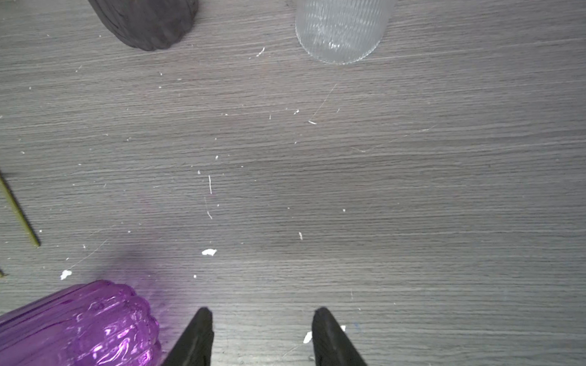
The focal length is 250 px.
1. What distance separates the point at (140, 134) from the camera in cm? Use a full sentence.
The range from the camera to the point at (140, 134) is 23.5cm.
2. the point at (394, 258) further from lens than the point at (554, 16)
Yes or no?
no
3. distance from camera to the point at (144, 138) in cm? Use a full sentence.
The point at (144, 138) is at a depth of 23.4cm.
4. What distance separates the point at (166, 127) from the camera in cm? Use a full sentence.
In this image, the depth of the point at (166, 127) is roughly 23.6cm.
